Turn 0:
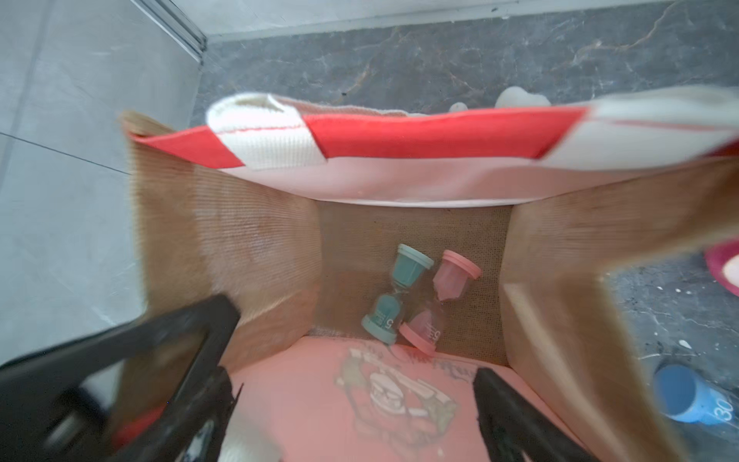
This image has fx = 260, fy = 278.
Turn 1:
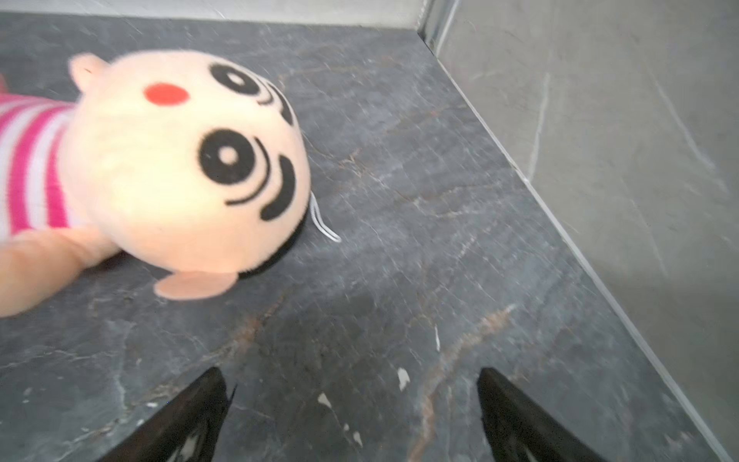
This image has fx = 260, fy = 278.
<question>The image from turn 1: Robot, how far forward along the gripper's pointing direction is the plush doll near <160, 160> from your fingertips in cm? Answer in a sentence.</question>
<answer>The along-axis distance from the fingertips to the plush doll near <160, 160> works out to 3.4 centimeters.</answer>
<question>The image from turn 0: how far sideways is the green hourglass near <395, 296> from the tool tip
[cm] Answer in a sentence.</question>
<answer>With respect to the gripper tips, the lateral displacement of the green hourglass near <395, 296> is 4.5 centimeters right.</answer>
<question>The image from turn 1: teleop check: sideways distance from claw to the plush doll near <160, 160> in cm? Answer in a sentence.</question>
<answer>The left/right gap between the gripper fingers and the plush doll near <160, 160> measures 7.4 centimeters left.</answer>
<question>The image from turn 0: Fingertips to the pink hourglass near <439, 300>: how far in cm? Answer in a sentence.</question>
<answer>The separation between the fingertips and the pink hourglass near <439, 300> measures 23.1 centimeters.</answer>
